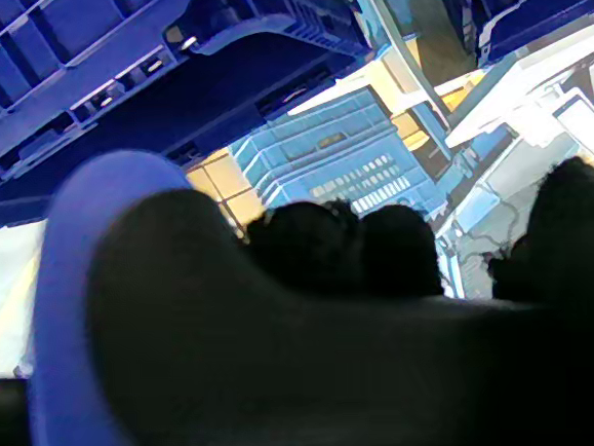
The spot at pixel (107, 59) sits 27.7 centimetres from the camera.
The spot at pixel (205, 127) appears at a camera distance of 47.5 centimetres.
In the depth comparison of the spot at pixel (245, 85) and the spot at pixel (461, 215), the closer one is the spot at pixel (245, 85).
